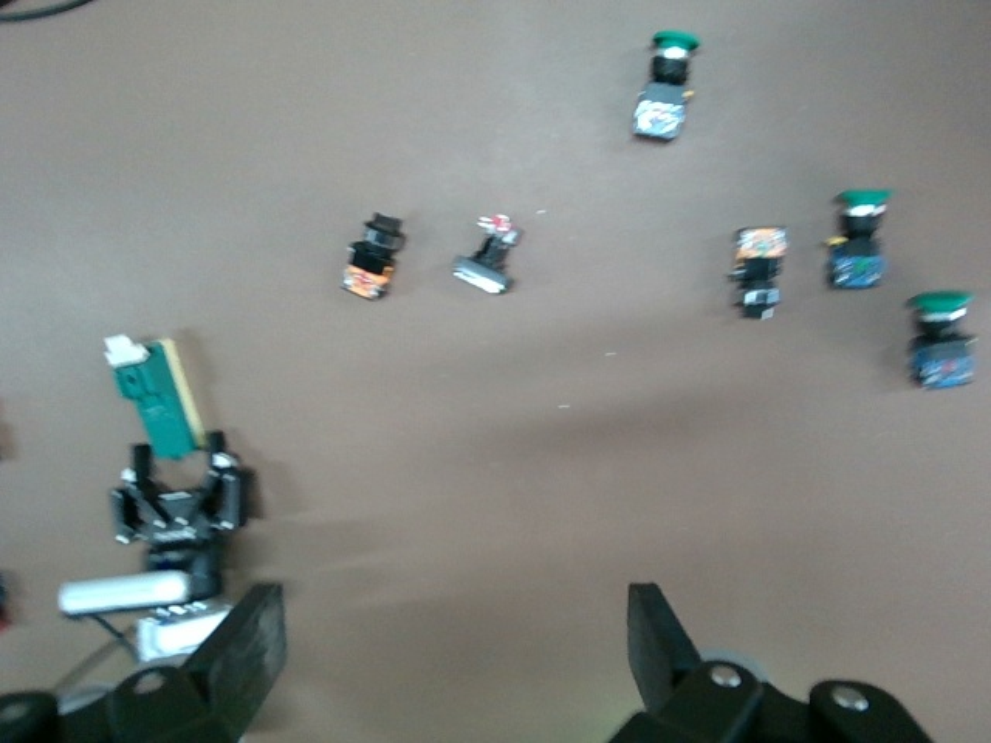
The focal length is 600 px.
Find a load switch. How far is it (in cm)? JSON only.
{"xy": [160, 400], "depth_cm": 60.3}
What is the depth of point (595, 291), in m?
0.55
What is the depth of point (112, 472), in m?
0.67
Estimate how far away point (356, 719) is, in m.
0.70
